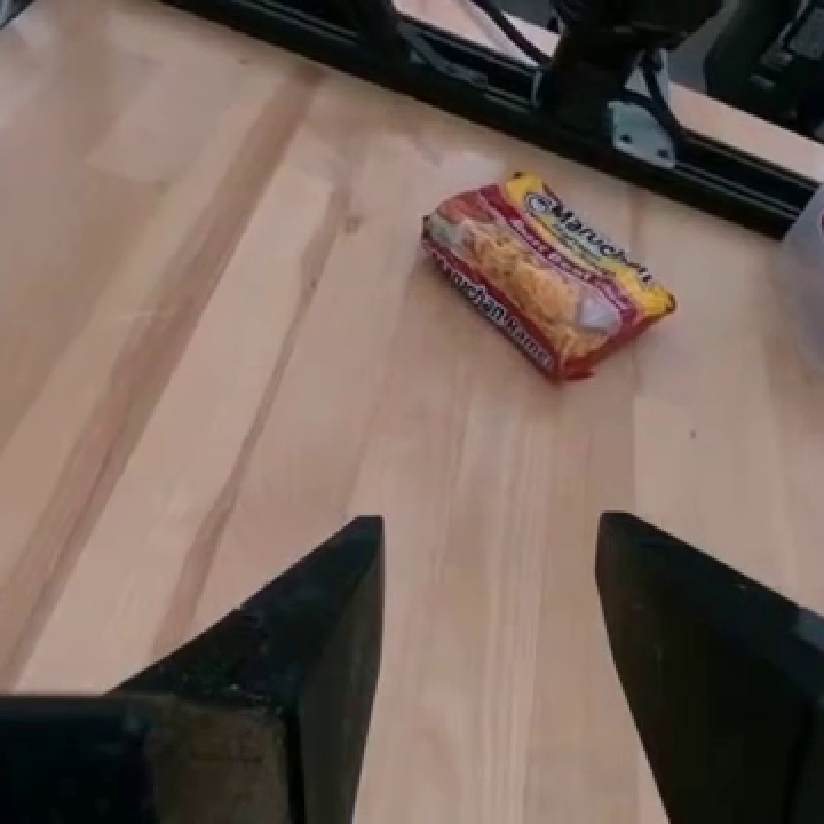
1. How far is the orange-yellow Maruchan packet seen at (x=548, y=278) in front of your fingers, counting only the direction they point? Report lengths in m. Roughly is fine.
0.30 m ahead.
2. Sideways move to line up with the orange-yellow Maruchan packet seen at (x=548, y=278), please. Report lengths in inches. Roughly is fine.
Around 2 in right.
